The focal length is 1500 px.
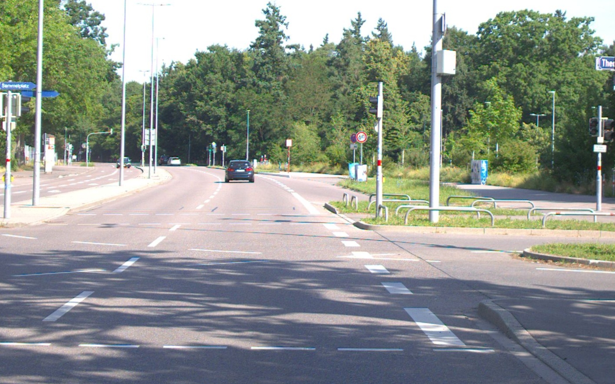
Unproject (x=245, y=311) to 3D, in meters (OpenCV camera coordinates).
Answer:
(-0.62, 1.18, 14.90)

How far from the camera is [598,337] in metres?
12.6

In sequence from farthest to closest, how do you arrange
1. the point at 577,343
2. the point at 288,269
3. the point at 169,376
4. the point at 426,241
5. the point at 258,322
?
the point at 426,241, the point at 288,269, the point at 258,322, the point at 577,343, the point at 169,376

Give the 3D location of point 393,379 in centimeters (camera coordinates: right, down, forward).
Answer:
(60, 130, 1051)

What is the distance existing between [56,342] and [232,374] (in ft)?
7.25

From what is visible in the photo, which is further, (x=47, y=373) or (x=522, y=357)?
(x=522, y=357)

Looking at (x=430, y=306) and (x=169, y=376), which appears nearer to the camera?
(x=169, y=376)

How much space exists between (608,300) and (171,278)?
5.36m

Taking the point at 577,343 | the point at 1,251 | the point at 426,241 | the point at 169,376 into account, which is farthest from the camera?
the point at 426,241

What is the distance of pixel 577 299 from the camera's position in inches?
667

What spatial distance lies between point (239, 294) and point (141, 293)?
1.10 m

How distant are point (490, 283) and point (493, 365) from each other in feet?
24.3

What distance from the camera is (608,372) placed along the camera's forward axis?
10.7 m

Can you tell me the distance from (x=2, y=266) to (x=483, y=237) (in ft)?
39.4

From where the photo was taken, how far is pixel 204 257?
22923 mm

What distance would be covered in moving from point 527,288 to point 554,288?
0.38 metres

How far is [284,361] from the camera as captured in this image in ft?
37.0

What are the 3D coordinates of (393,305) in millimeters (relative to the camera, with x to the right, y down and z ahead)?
(899, 1190, 15819)

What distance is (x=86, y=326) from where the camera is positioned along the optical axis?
43.8 feet

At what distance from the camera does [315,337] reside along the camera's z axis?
12874mm

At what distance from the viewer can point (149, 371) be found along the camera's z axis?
10649 mm

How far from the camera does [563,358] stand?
11.6 metres

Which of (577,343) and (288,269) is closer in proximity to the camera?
(577,343)
